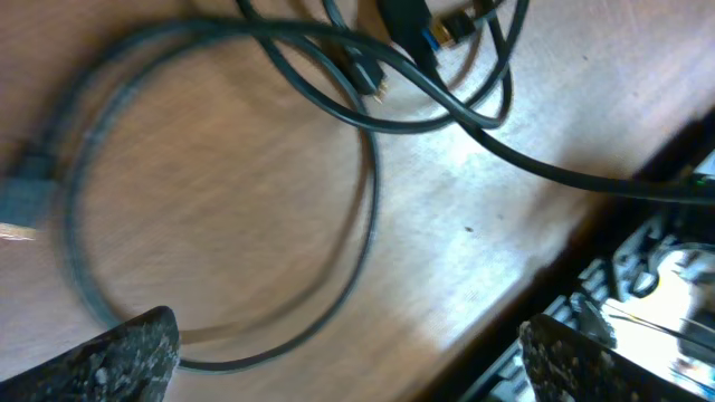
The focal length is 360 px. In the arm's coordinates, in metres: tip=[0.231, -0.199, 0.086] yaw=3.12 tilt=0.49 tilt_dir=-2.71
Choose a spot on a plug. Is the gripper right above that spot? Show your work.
Plug: at (28, 188)
Spot straight below the gripper: (270, 224)
Offset right in the image: about -0.091 m
Offset up in the image: about 0.027 m
Image right, in the arm's axes = (cos(yaw), sin(yaw)) = (cos(3.12), sin(3.12)) = (-1.000, 0.022)
Image up, in the arm's axes = (-sin(yaw), cos(yaw)) = (-0.022, -1.000)
Move = offset right * image right + offset up * image up = -0.091 * (-1.000, 0.022) + 0.027 * (-0.022, -1.000) = (0.090, -0.029) m
Target = tip + move = (0.231, -0.199) + (0.090, -0.029) = (0.321, -0.228) m
Length of the move = sqrt(0.090^2 + (-0.029)^2) = 0.095 m
Lined up (within 0.02 m)? 0.095 >= 0.02, so no
